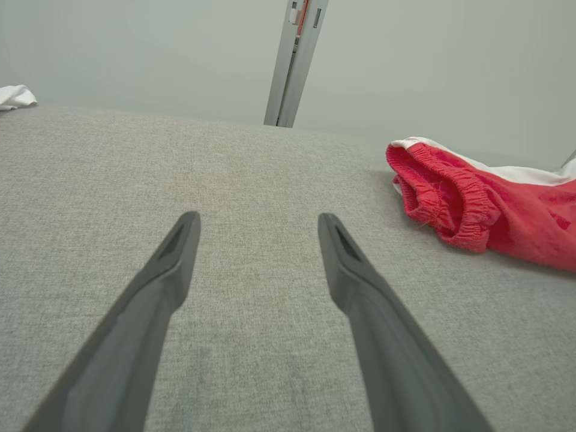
**Question:** In this image, which is closer: pixel (572,126) or pixel (506,326)?
**Answer:** pixel (506,326)

**Question:** I want to know how far pixel (225,340) is from the camera. Report lengths in cm. Leave out the unit.
**Answer:** 15.3

**Question:** Tell me the distance between pixel (365,164) and pixel (291,330). Report lengths in cm. Leave out the unit.
**Answer:** 23.6

